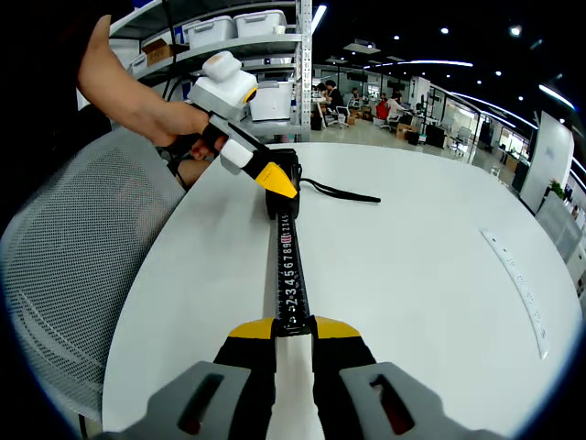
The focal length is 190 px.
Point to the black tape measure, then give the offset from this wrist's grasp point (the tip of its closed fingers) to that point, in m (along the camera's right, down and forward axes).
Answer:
(283, 205), offset (-0.021, -0.088, 0.118)

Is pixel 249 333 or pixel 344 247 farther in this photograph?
pixel 344 247

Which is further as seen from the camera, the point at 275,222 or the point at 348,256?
the point at 275,222

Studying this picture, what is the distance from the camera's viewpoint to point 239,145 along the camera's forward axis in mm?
190

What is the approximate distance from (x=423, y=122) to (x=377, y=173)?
4884mm

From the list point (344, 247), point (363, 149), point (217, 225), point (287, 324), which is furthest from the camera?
point (363, 149)

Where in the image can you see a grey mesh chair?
(74, 276)

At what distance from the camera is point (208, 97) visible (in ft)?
0.58

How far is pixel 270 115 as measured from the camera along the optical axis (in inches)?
42.34

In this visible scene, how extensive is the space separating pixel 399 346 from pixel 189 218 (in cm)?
32.7

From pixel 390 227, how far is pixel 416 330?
155 mm

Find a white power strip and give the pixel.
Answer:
(519, 280)

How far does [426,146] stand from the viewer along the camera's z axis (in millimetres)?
3542

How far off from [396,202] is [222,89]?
324 mm

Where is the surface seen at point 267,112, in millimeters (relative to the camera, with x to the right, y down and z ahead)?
(-181, -721, 1061)

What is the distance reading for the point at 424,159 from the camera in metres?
0.53

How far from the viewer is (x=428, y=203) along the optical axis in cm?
31.3

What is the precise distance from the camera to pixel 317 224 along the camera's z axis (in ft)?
0.88

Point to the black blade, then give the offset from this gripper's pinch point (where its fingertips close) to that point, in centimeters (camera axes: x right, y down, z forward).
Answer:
[288,269], offset (-1.0, -2.7, 2.9)

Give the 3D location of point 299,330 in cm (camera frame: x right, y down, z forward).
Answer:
(0.2, 6.7, 11.2)

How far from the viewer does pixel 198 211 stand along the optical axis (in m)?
0.29
